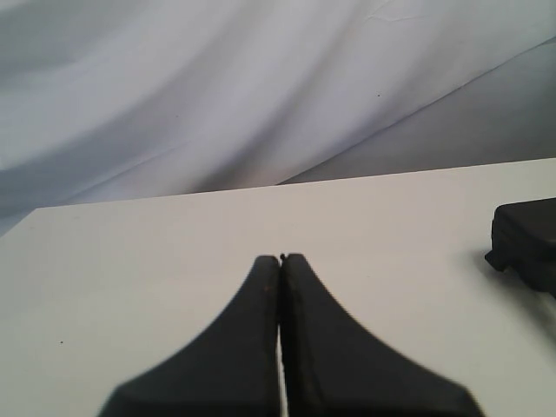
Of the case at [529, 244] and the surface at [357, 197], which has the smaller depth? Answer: The case at [529, 244].
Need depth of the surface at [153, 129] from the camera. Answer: 33.3 in.
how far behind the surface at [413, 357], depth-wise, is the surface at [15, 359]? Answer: 2.5 in.
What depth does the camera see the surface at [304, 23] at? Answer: 31.8 in.
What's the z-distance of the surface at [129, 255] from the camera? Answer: 22.8 in.
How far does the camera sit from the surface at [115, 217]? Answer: 27.5 in.
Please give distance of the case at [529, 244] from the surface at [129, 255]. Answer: 18.5 in.
